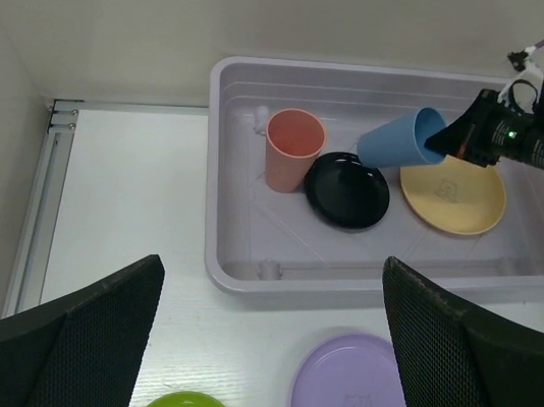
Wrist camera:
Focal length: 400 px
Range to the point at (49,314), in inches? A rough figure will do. 4 inches
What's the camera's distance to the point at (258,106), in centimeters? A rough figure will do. 73 centimeters
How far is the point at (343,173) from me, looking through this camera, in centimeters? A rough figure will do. 70 centimeters
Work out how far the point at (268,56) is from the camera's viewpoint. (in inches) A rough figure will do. 26 inches
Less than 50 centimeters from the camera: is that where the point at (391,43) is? No
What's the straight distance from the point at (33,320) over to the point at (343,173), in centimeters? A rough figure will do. 64 centimeters
